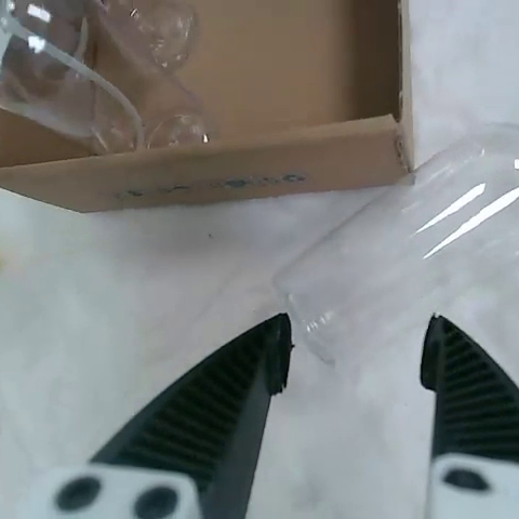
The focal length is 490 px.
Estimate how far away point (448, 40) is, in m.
0.197
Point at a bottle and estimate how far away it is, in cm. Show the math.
Position in the image: (491, 195)
Endpoints: (415, 182), (486, 277)
Apparent size = √((486 - 415)² + (277 - 182)²) = 119 px
True size ≈ 4.5 cm
Distance from the camera = focal length × true size / apparent size = 490 × 4.5 / 119 = 18.5 cm
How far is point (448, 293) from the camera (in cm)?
18.2
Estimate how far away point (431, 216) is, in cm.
18.8
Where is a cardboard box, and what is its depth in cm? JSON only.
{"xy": [301, 81], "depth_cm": 21.3}
